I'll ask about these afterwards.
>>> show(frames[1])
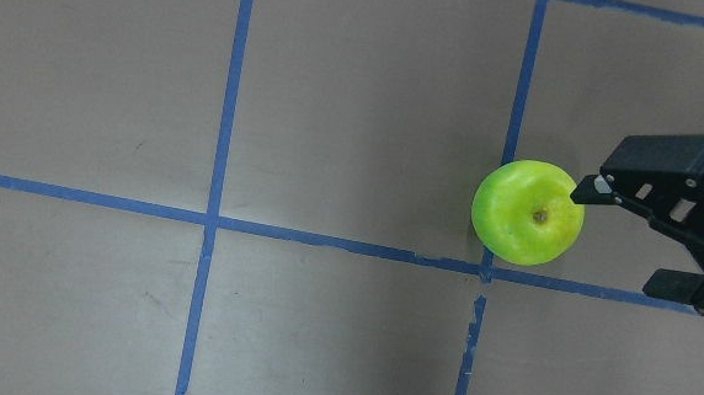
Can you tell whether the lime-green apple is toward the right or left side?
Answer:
right
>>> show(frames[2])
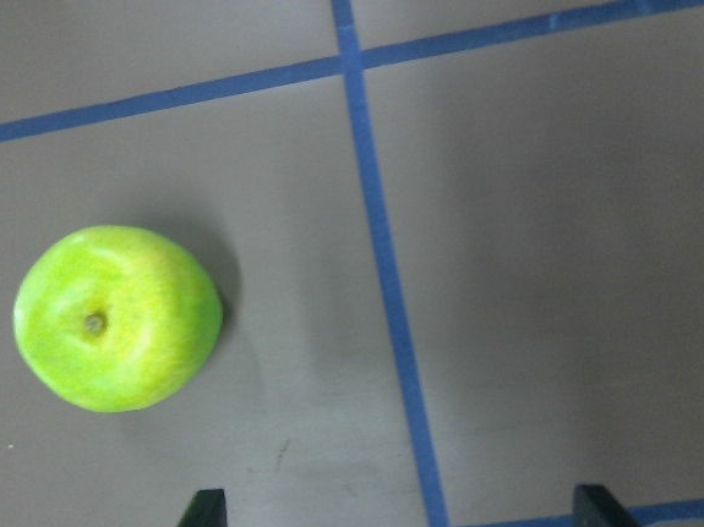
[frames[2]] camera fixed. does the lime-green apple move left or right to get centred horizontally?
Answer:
right
